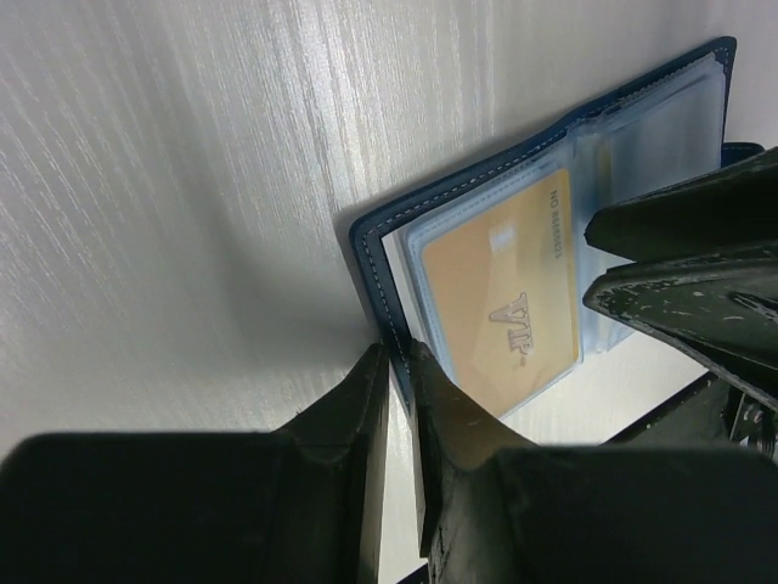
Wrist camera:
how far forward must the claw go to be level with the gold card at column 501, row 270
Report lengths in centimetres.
2.2
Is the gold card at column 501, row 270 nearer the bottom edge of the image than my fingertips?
no
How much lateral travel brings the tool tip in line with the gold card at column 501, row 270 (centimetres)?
right by 3.3
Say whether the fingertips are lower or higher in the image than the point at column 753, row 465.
higher
